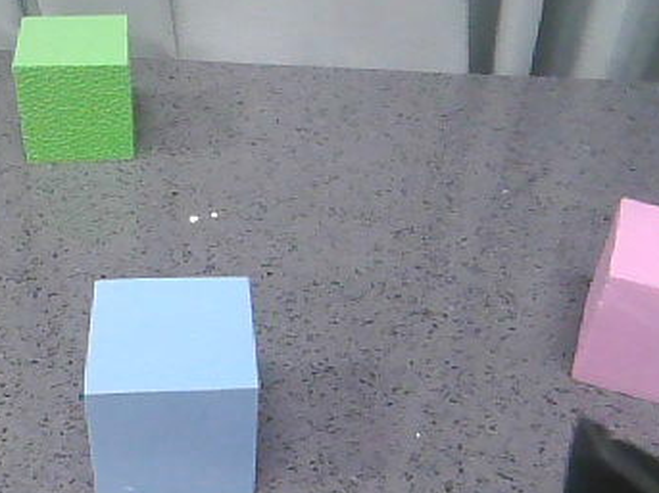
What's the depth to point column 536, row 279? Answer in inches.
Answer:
19 in
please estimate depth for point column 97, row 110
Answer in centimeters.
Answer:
51 cm
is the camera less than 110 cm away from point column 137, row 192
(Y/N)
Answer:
Y
